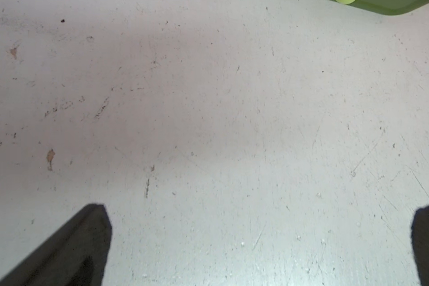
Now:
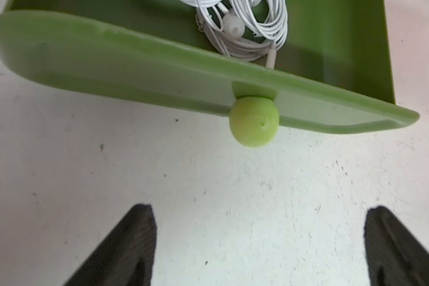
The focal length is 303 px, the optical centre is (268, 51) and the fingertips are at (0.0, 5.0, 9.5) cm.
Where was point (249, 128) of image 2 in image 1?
out of view
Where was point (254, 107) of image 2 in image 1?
out of view
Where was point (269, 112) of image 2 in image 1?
out of view
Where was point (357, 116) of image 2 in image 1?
out of view
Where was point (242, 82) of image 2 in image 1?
out of view
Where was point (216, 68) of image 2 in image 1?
out of view
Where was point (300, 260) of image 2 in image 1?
[374, 84]
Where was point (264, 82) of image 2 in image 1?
out of view
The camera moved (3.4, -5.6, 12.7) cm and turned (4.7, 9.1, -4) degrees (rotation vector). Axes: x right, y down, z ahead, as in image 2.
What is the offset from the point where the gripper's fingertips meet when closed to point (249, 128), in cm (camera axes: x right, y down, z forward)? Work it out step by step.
In image 1: out of view, so can't triangulate
Depth: about 13.7 cm
Right of the camera: about -0.8 cm
Down from the camera: about 3.2 cm
Offset = (right, down, depth) - fingertips = (-0.8, 3.2, 13.7) - (0.0, 5.0, 9.5) = (-0.8, -1.8, 4.2) cm
If I closed now, would that point be between the fingertips? no
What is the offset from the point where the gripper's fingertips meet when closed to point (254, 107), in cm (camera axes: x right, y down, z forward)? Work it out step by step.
In image 1: out of view, so can't triangulate
Depth: about 13.6 cm
Right of the camera: about -0.6 cm
Down from the camera: about 2.3 cm
Offset = (right, down, depth) - fingertips = (-0.6, 2.3, 13.6) - (0.0, 5.0, 9.5) = (-0.6, -2.7, 4.1) cm
If I closed now, would that point be between the fingertips? no
